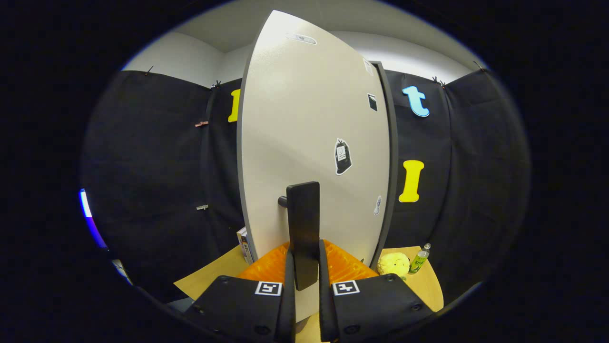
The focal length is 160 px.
(1) Which is more close to camera, the pale cap @ (x=427, y=246) or the spot at (x=208, y=135)?
Solution: Looks like the pale cap @ (x=427, y=246).
(2) For this image, determine the depth of the wooden tabletop @ (x=209, y=278).
Solution: Its depth is about 0.467 m.
(3) what's the real distance the wooden tabletop @ (x=209, y=278) to the pale cap @ (x=427, y=246)
Solution: 1.025 m or so.
